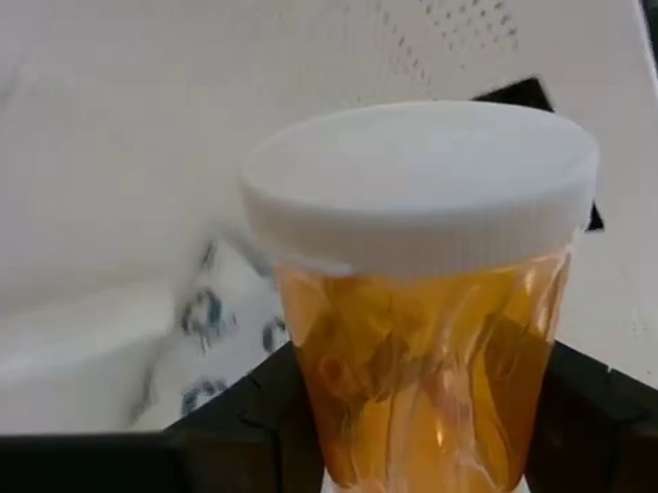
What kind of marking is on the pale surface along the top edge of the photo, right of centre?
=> small dark dots
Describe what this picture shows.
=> A see-through orange bottle with a white lid is held up close to the camera between dark gripper fingers, with a blurry, mostly white background behind it.
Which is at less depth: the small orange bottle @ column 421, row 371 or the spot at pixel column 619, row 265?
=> the small orange bottle @ column 421, row 371
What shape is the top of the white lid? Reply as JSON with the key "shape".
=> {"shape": "round"}
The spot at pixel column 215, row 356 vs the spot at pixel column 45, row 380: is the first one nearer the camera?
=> no
